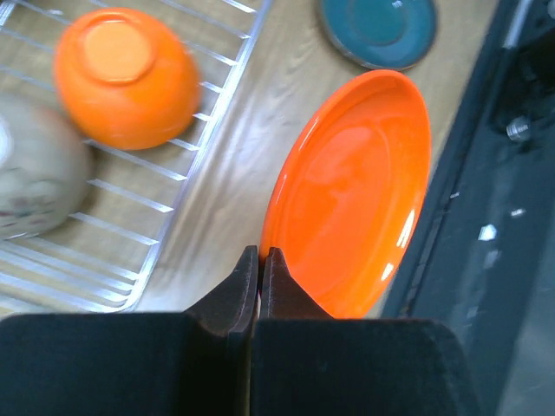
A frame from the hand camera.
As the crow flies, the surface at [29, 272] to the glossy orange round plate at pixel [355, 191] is 11.0 in.
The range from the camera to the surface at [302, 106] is 13.8 in.
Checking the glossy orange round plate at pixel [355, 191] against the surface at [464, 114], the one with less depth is the glossy orange round plate at pixel [355, 191].
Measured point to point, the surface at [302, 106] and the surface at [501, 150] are 9.4 in apart.
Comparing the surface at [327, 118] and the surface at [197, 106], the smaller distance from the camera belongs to the surface at [327, 118].
